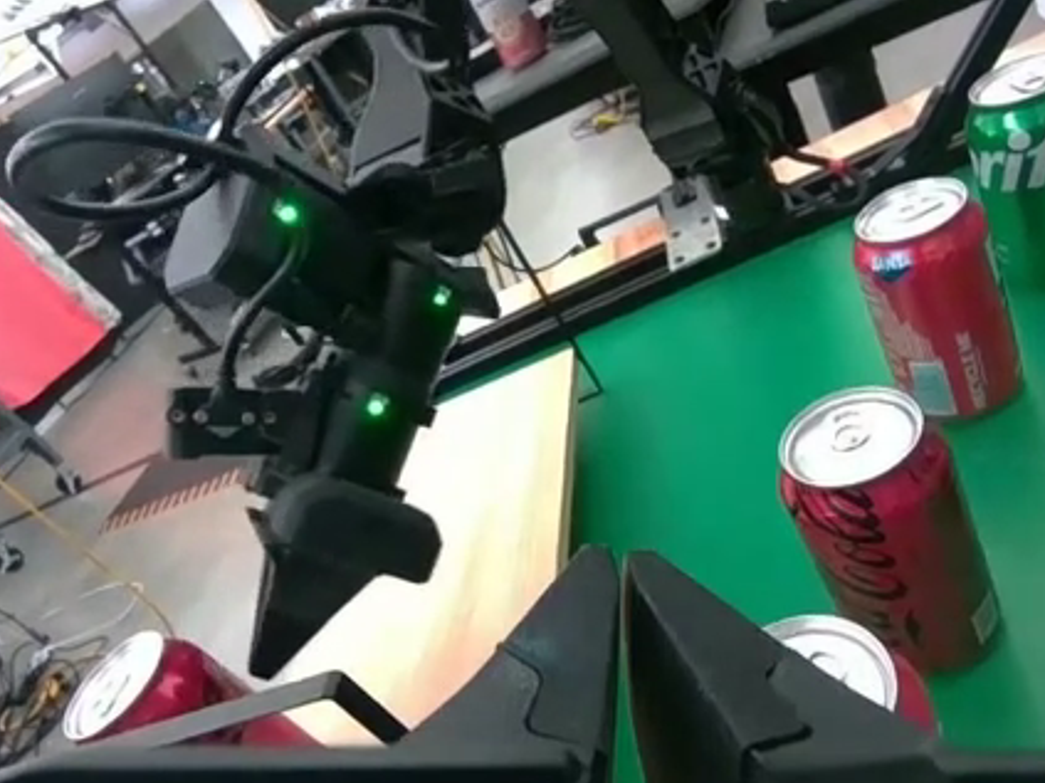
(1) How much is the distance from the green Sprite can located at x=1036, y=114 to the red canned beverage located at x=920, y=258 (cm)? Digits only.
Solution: 13
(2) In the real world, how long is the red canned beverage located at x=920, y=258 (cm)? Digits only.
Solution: 13
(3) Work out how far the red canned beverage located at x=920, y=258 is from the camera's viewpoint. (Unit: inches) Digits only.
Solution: 15
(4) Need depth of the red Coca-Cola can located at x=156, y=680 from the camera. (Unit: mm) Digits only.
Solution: 349
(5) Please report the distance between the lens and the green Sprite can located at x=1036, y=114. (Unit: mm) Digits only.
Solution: 425
